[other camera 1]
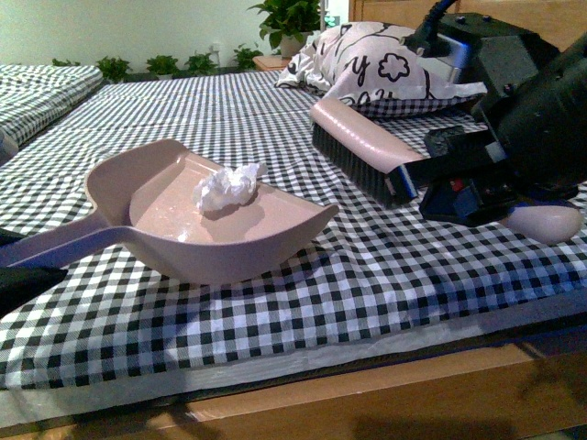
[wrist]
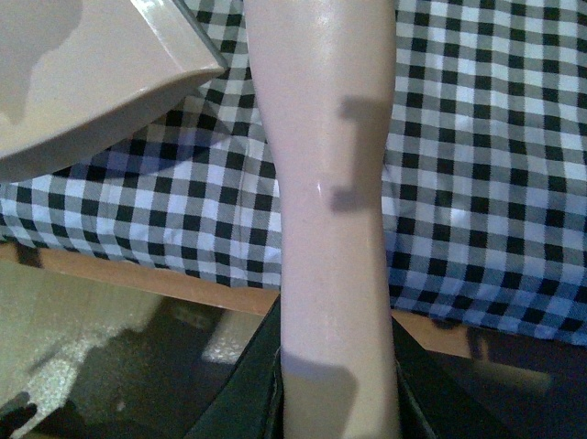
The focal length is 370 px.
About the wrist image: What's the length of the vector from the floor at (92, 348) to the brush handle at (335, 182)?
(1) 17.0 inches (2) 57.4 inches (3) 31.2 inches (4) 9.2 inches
3
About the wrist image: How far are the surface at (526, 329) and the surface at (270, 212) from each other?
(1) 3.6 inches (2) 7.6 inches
2
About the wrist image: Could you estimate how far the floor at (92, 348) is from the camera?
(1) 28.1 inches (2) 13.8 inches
1
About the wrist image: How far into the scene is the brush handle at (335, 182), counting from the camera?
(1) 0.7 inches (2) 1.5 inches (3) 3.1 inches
3
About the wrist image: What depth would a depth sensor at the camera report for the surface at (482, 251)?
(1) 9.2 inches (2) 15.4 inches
1
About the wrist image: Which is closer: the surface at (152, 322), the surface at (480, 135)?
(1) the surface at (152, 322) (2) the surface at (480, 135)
2
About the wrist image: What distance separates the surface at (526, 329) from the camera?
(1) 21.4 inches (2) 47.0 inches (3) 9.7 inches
3
